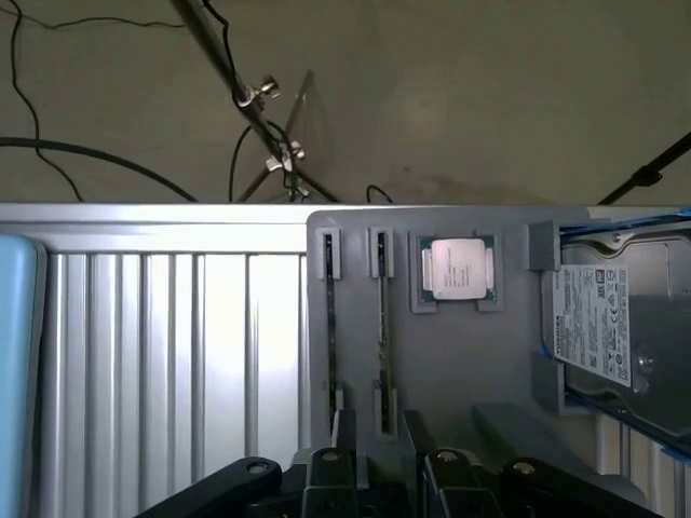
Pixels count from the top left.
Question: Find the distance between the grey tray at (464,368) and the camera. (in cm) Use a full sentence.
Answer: The estimated depth of the grey tray at (464,368) from the camera is 30.8 cm.

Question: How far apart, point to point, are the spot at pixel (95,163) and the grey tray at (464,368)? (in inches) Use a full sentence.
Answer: The segment joining the spot at pixel (95,163) and the grey tray at (464,368) has a length of 47.4 in.

